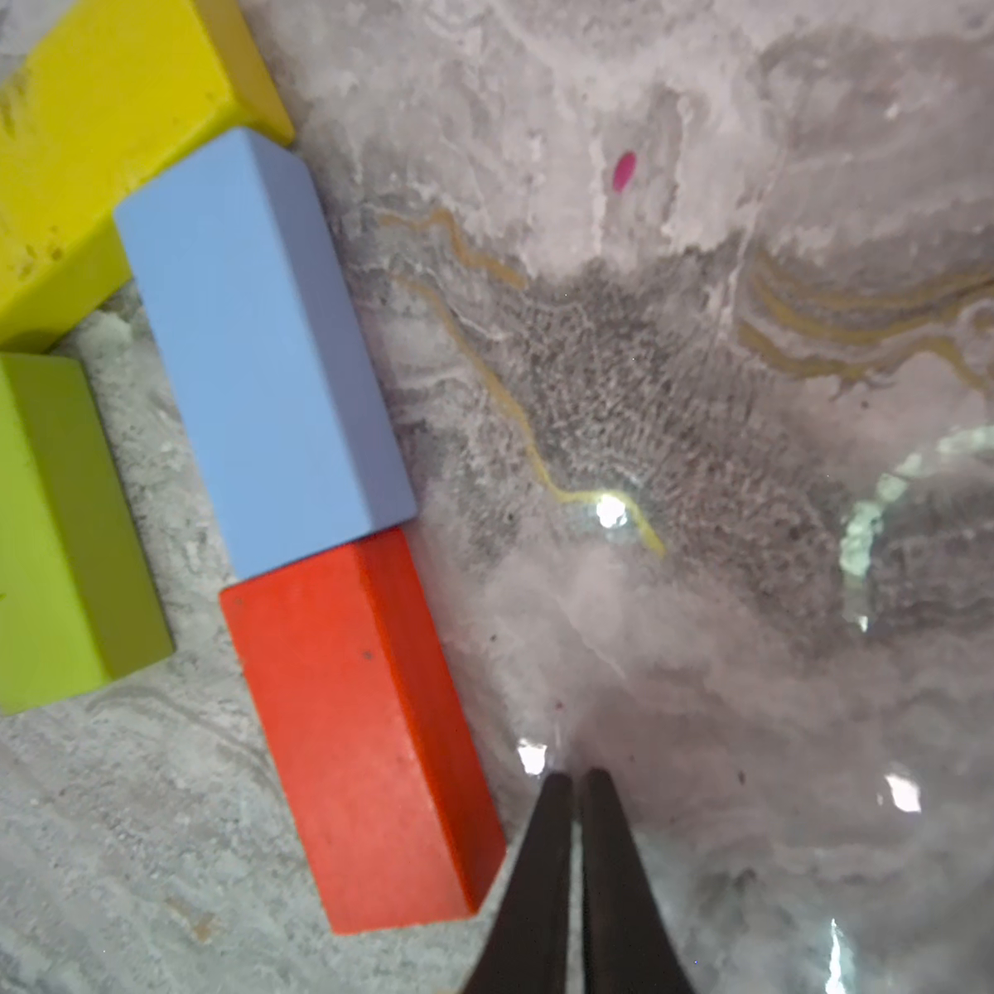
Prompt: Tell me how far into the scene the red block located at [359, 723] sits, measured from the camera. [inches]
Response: 3.6 in.

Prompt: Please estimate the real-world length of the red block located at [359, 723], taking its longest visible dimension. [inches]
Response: 2.3 in.

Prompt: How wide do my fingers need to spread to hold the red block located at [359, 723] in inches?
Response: 1.3 in.

